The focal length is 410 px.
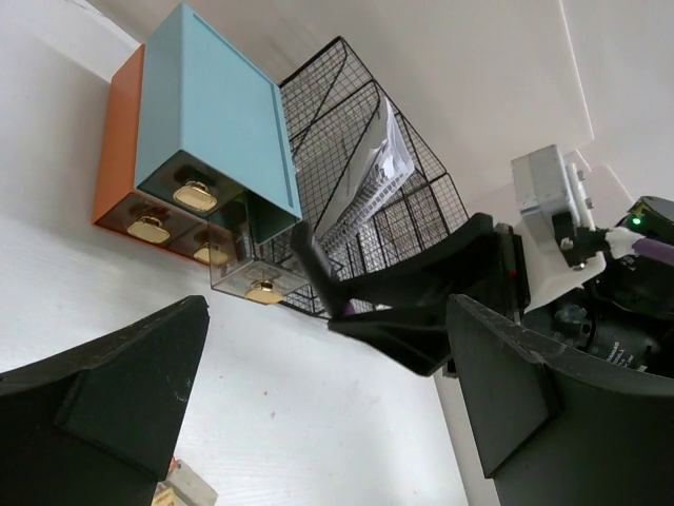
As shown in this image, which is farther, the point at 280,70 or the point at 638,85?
the point at 638,85

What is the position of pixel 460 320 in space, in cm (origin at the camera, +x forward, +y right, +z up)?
(13.1, 3.8, -2.0)

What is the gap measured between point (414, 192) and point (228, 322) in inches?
22.45

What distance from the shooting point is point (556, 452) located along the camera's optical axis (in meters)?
0.074

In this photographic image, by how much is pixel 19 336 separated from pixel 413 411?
68.4 centimetres

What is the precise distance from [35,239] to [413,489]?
25.80 inches

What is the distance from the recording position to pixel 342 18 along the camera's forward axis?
64.3cm

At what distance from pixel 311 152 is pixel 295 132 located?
2.07 inches

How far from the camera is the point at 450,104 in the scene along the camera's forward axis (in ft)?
2.674

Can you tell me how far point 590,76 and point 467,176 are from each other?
313 millimetres

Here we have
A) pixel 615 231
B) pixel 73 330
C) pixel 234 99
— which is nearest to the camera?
pixel 615 231

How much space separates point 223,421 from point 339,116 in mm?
505

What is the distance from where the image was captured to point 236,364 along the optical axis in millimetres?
491

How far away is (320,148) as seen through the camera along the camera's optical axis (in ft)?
2.287

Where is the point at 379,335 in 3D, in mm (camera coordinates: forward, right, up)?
(280, 27, -52)

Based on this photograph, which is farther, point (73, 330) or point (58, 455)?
point (73, 330)

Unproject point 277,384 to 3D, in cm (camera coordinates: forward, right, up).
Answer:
(53.3, -8.1, -16.2)

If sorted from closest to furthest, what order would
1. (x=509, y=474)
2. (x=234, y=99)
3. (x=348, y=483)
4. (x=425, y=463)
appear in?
1. (x=509, y=474)
2. (x=234, y=99)
3. (x=348, y=483)
4. (x=425, y=463)

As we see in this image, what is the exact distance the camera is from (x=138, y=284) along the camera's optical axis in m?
0.427

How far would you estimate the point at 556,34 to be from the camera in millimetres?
728

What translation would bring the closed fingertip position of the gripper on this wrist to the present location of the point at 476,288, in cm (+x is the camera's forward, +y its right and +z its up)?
(9.6, 8.7, -0.1)

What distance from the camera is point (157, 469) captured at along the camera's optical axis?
10.8 cm

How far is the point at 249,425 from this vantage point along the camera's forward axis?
46.6 centimetres

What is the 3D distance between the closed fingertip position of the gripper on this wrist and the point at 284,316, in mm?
471

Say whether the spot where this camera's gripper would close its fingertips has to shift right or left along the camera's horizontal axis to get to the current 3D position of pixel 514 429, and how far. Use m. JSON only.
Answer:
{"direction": "right", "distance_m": 0.045}

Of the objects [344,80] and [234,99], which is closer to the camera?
[234,99]

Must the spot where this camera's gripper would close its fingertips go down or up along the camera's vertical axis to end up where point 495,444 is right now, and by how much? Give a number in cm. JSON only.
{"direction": "down", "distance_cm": 3.0}
